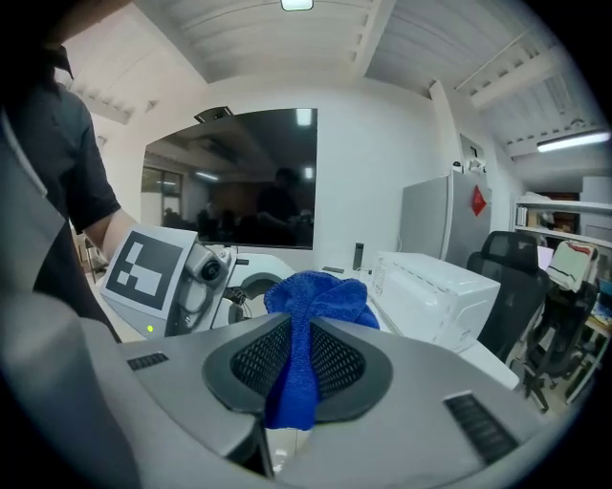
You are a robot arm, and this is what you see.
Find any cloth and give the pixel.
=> 313,305
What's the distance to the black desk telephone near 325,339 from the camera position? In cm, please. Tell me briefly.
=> I don't see a black desk telephone.
